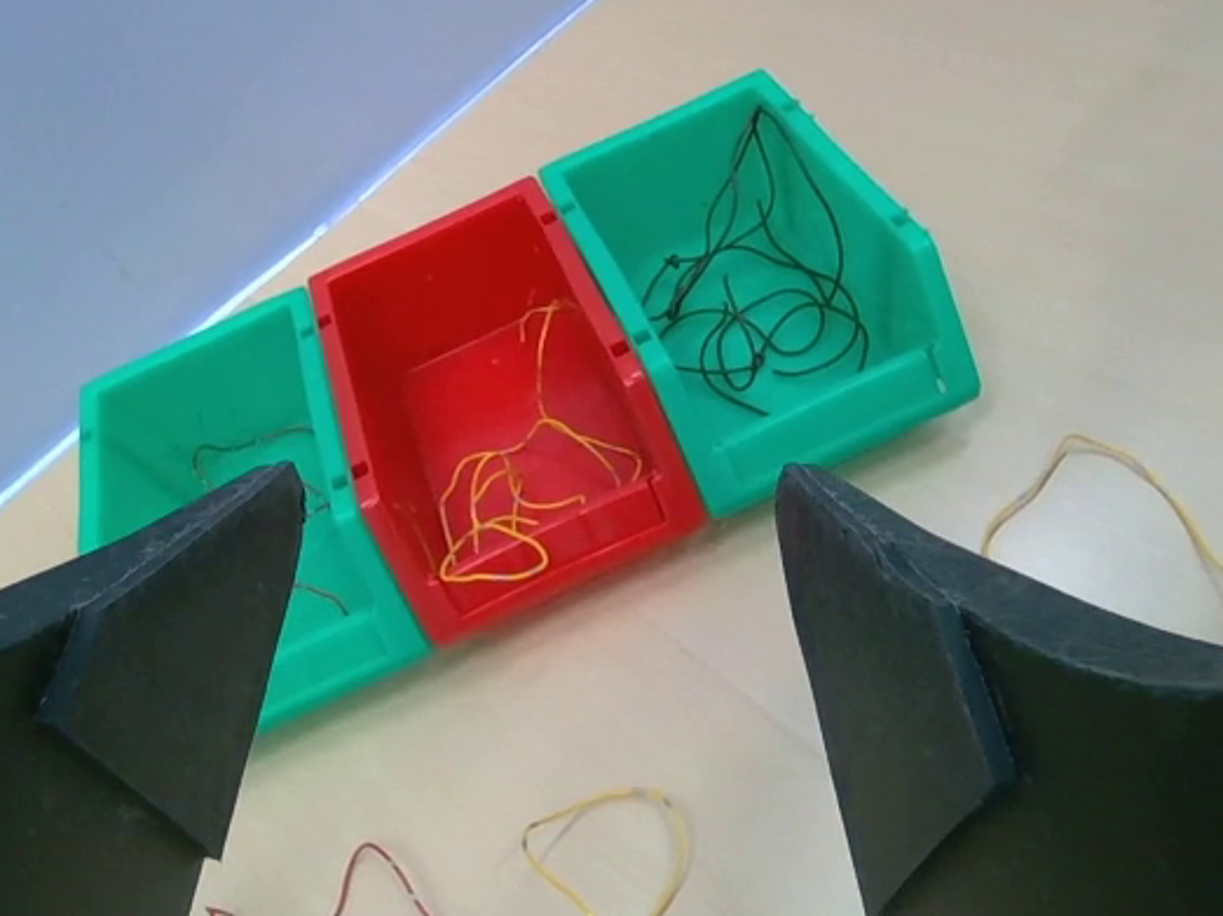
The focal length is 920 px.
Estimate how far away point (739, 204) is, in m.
0.469
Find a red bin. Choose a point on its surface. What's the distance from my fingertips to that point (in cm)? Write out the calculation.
Where the fingertips would meet: at (537, 480), depth: about 14.9 cm
Red bin: at (415, 308), depth: about 45.6 cm
Forward = object depth - fingertip depth = 45.6 - 14.9 = 30.7 cm
Right of the fingertips: about -7.2 cm
Down from the fingertips: about -5.2 cm
Total distance = sqrt(forward^2 + right^2 + down^2) = sqrt(30.7^2 + (-7.2)^2 + (-5.2)^2) = 32.0 cm
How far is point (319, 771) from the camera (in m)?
0.372
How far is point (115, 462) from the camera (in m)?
0.415
